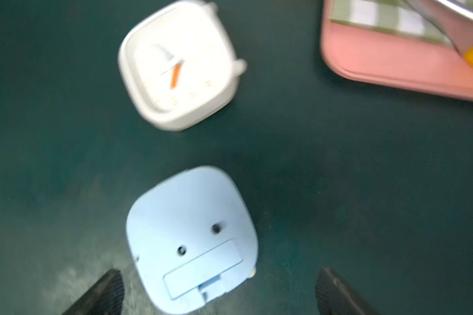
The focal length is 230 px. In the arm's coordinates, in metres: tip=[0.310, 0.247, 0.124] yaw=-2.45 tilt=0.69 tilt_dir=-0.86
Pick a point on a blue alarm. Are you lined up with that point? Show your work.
Blue alarm: pixel (190, 233)
Where the gripper would land if lowered straight down: (216, 251)
Gap right in the picture ~ -0.021 m
Gap up in the picture ~ 0.012 m
Picture right, in the arm's axes = (cos(yaw), sin(yaw)) = (cos(-2.45), sin(-2.45)) = (-0.770, -0.638)
Picture up, in the arm's axes = (-sin(yaw), cos(yaw)) = (0.638, -0.770)
Move = gap right * picture right + gap up * picture up = -0.021 * (-0.770, -0.638) + 0.012 * (0.638, -0.770) = (0.024, 0.004) m
Goal = tip + move = (0.310, 0.247) + (0.024, 0.004) = (0.334, 0.251) m
Distance to move = sqrt(0.024**2 + 0.004**2) = 0.024 m
Lined up (within 0.02 m)? 0.024 >= 0.02, so no
